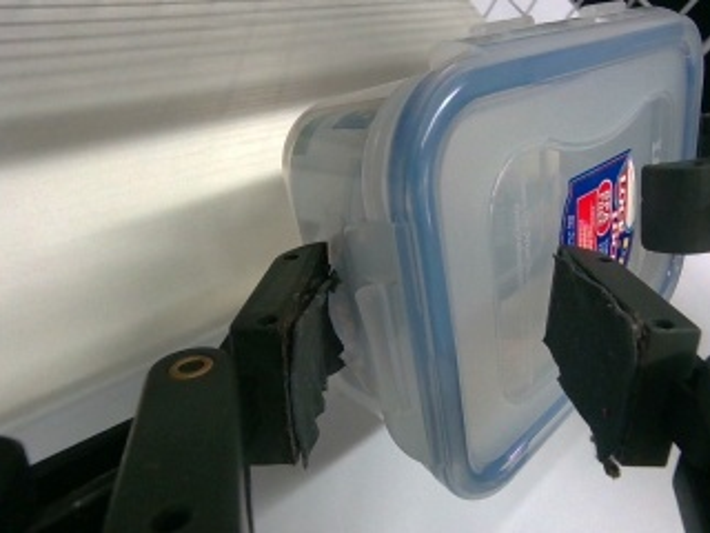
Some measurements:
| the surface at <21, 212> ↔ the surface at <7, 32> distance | 0.080 metres |
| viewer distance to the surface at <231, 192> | 0.189 metres |
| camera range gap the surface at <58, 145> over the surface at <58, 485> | 0.110 metres |
